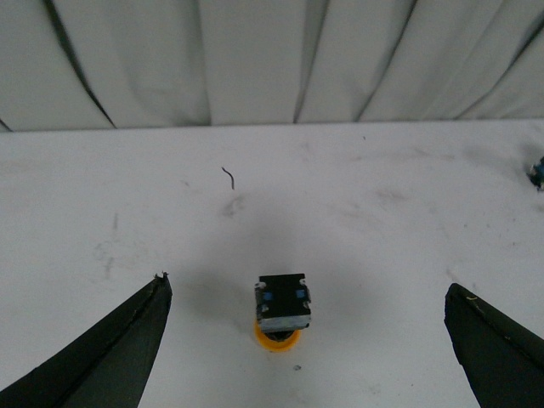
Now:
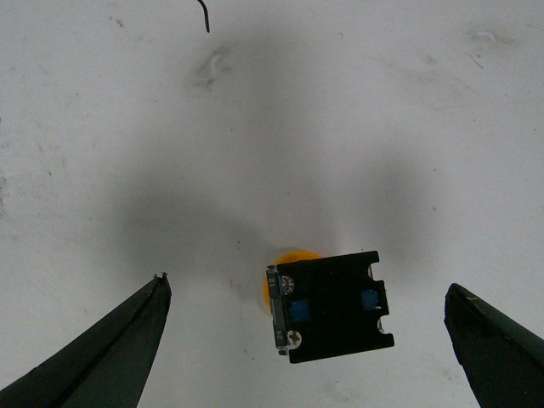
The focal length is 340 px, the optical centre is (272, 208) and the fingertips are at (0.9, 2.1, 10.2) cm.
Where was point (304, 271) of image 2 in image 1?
[270, 280]
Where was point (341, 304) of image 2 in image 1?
[286, 294]
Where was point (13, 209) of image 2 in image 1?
[114, 274]
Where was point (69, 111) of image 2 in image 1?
[153, 225]
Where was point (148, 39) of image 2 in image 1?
[200, 192]
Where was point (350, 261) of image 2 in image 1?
[291, 277]
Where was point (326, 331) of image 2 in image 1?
[279, 306]
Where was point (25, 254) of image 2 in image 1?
[116, 300]
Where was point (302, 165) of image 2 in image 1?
[281, 257]
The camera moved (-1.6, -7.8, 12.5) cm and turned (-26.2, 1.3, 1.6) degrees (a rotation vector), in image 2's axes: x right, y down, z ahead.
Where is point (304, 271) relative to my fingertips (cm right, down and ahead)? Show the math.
Same point in image 1: (270, 280)
Lens distortion: small
Corrected for the turn = (270, 280) rotated by (26.2, -1.3, -1.6) degrees = (262, 122)
Disparity in y = 122 - 271 = -149 px
Pixels from centre = 122 - 208 = -86 px
Depth = (focal length * move down - pixels from centre * move ahead) / disparity = (340 * (-7.8) - (-86) * 12.5) / (-149) = (-2652 - (-1075)) / (-149) = -1577 / (-149) = 10.6 cm
Right of the camera = (x - centre x) * depth / focal length = (304 - 272) * 10.6 / 340 = 1.0 cm
Down from the camera = (y - centre y) * depth / focal length = (271 - 208) * 10.6 / 340 = 2.0 cm
Offset = (right, down, depth) - fingertips = (1.0, 2.0, 10.6) - (0.9, 2.1, 10.2) = (0.1, -0.1, 0.4) cm
Between the fingers? yes
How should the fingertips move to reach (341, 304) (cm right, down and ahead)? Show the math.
Same point in image 1: (286, 294)
Lens distortion: small
Corrected for the turn = (286, 294) rotated by (26.2, -1.3, -1.6) degrees = (278, 135)
Disparity in y = 135 - 304 = -169 px
Pixels from centre = 135 - 208 = -73 px
Depth = (focal length * move down - pixels from centre * move ahead) / disparity = (340 * (-7.8) - (-73) * 12.5) / (-169) = (-2652 - (-912.5)) / (-169) = -1739.5 / (-169) = 10.3 cm
Right of the camera = (x - centre x) * depth / focal length = (341 - 272) * 10.3 / 340 = 2.1 cm
Down from the camera = (y - centre y) * depth / focal length = (304 - 208) * 10.3 / 340 = 2.9 cm
Offset = (right, down, depth) - fingertips = (2.1, 2.9, 10.3) - (0.9, 2.1, 10.2) = (1.2, 0.8, 0.1) cm
Between the fingers? yes
